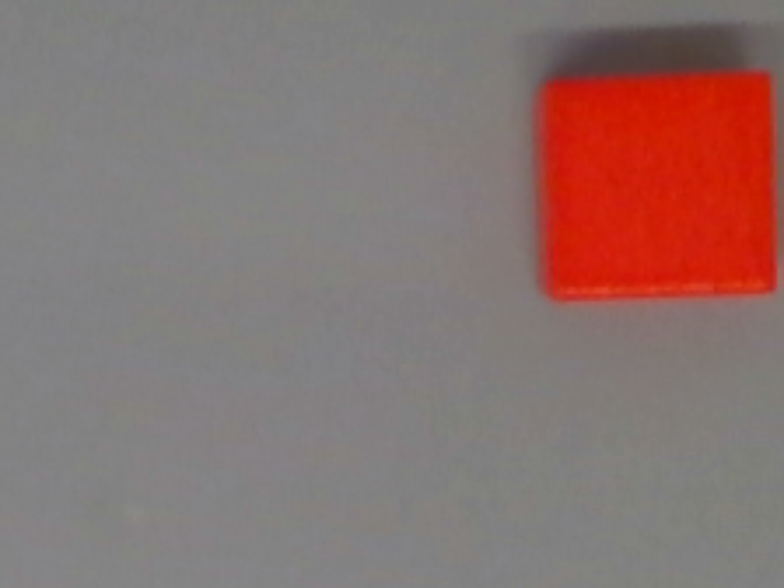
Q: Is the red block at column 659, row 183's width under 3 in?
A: yes
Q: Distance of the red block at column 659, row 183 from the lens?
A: approx. 426 mm
